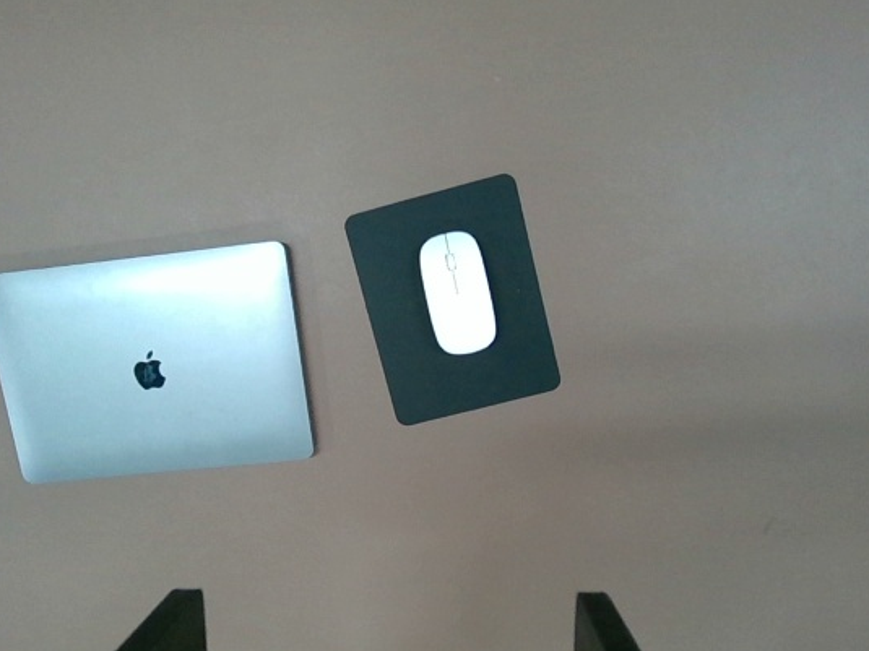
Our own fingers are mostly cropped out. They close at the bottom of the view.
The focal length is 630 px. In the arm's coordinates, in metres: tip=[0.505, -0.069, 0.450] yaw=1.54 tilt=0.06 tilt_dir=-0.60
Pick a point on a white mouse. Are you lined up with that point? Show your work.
White mouse: pixel (453, 278)
Where the gripper would land: (434, 385)
Offset right in the picture ≈ 0.020 m
Offset up in the picture ≈ 0.101 m
Picture right, in the arm's axes = (cos(yaw), sin(yaw)) = (cos(1.54), sin(1.54)) = (0.031, 1.000)
Picture up, in the arm's axes = (-sin(yaw), cos(yaw)) = (-1.000, 0.031)
Move = offset right × picture right + offset up × picture up = 0.020 × (0.031, 1.000) + 0.101 × (-1.000, 0.031) = (-0.100, 0.023) m
Target = tip + move = (0.505, -0.069) + (-0.100, 0.023) = (0.405, -0.046) m
Distance to move = √((-0.100)² + 0.023²) = 0.103 m
Lined up (within 0.02 m)? 0.103 ≥ 0.02, so no
